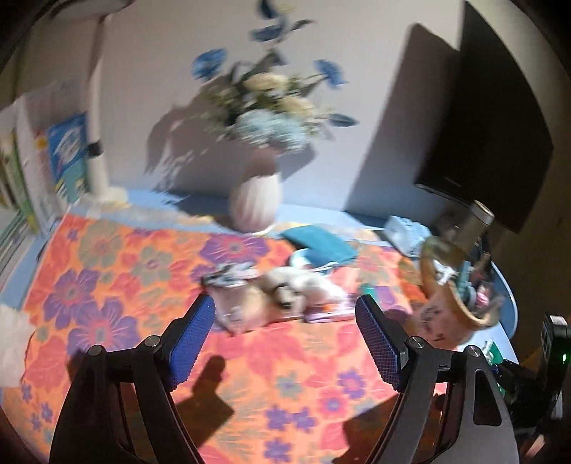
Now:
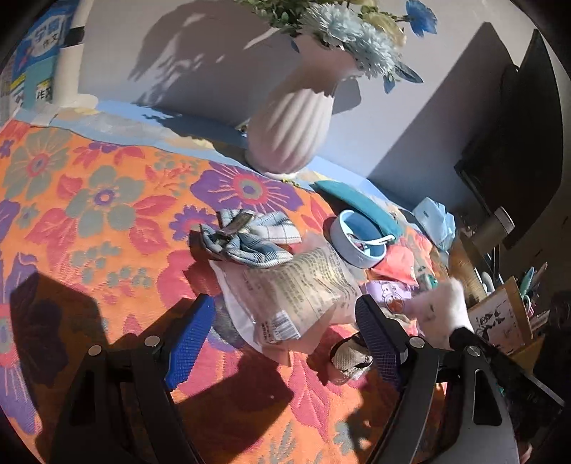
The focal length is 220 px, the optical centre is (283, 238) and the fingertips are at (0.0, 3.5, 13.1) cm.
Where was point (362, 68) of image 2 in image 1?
[284, 151]
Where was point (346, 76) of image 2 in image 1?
[278, 157]
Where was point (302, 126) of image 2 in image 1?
[258, 201]
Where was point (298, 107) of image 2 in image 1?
[252, 189]
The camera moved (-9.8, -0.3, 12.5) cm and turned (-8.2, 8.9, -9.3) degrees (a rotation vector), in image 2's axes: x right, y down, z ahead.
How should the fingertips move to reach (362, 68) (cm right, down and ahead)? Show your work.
Match in image 1: (284, 151)
Lens distortion: too large to triangulate
Estimated depth ≈ 15.9 cm
Right of the camera ≈ 7.8 cm
Down from the camera ≈ -16.8 cm
From the fingertips = (right, down, depth) - fingertips = (7.8, -16.8, 15.9) - (0.0, 3.5, 13.1) = (7.8, -20.3, 2.8) cm
Between the fingers? no
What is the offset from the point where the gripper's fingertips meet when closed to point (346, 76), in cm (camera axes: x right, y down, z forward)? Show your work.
Match in image 1: (278, 157)
Lens distortion: too large to triangulate
Estimated depth ≈ 17.8 cm
Right of the camera ≈ 6.6 cm
Down from the camera ≈ -17.1 cm
From the fingertips = (right, down, depth) - fingertips = (6.6, -17.1, 17.8) - (0.0, 3.5, 13.1) = (6.6, -20.6, 4.7) cm
Between the fingers? no
